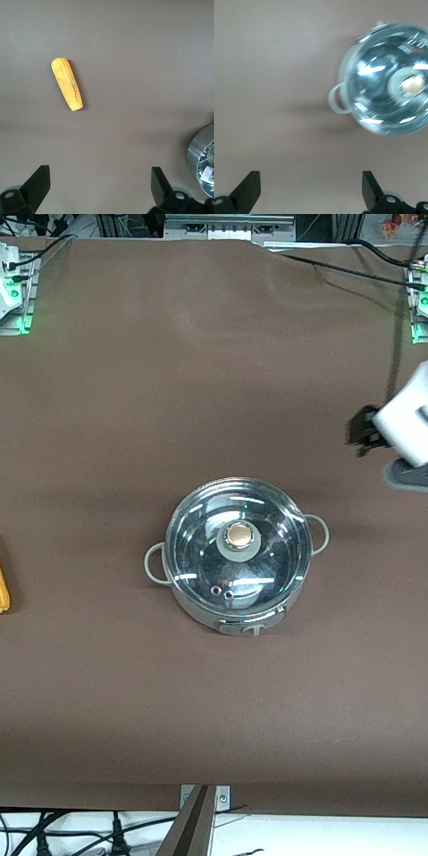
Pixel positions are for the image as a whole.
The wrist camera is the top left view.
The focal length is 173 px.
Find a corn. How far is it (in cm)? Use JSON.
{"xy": [67, 84], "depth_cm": 47.5}
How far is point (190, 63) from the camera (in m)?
0.497
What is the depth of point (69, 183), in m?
0.601
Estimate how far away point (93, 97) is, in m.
0.528
